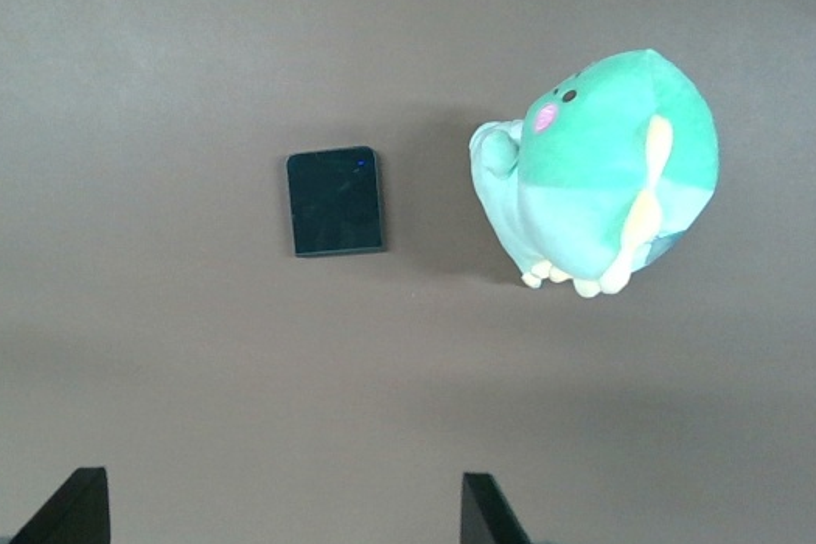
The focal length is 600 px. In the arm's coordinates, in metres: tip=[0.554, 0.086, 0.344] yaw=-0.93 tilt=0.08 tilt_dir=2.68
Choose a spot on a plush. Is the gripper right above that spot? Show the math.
Plush: pixel (591, 187)
Where the gripper would land: (342, 276)
Offset right in the picture ≈ 0.140 m
Offset up in the picture ≈ 0.077 m
Picture right, in the arm's axes = (cos(yaw), sin(yaw)) = (cos(-0.93), sin(-0.93)) = (0.598, -0.802)
Picture up, in the arm's axes = (-sin(yaw), cos(yaw)) = (0.802, 0.598)
Move = offset right × picture right + offset up × picture up = 0.140 × (0.598, -0.802) + 0.077 × (0.802, 0.598) = (0.145, -0.066) m
Target = tip + move = (0.554, 0.086) + (0.145, -0.066) = (0.699, 0.020) m
Length of the move = √(0.145² + (-0.066)²) = 0.159 m
Lined up (within 0.02 m)? 0.159 ≥ 0.02, so no
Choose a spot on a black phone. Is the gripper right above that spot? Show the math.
Black phone: pixel (334, 188)
Where the gripper would land: (342, 276)
Offset right in the picture ≈ -0.005 m
Offset up in the picture ≈ 0.074 m
Picture right, in the arm's axes = (cos(yaw), sin(yaw)) = (cos(-0.93), sin(-0.93)) = (0.598, -0.802)
Picture up, in the arm's axes = (-sin(yaw), cos(yaw)) = (0.802, 0.598)
Move = offset right × picture right + offset up × picture up = -0.005 × (0.598, -0.802) + 0.074 × (0.802, 0.598) = (0.056, 0.048) m
Target = tip + move = (0.554, 0.086) + (0.056, 0.048) = (0.610, 0.134) m
Length of the move = √(0.056² + 0.048²) = 0.074 m
Lined up (within 0.02 m)? 0.074 ≥ 0.02, so no
